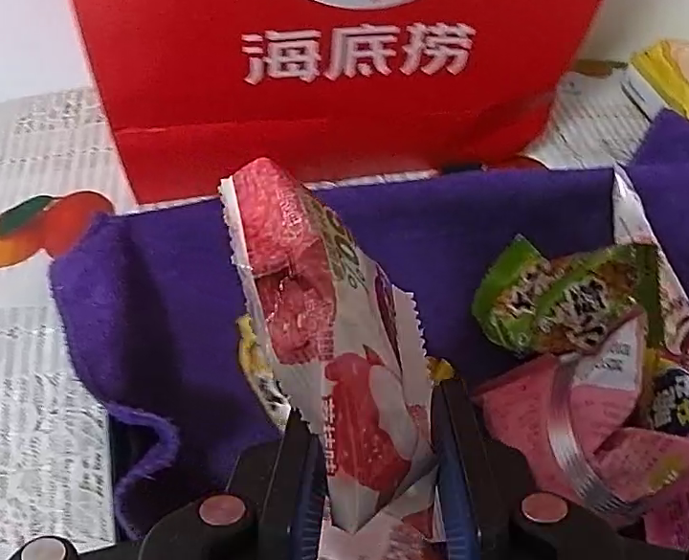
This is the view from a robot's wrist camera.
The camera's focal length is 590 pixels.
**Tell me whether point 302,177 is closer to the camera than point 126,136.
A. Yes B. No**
B

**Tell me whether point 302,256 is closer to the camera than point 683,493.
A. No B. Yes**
B

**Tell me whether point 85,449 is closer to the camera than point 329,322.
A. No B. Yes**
A

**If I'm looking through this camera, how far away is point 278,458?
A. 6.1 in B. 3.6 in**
B

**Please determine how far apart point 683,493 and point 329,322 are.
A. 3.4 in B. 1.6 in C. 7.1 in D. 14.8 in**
C

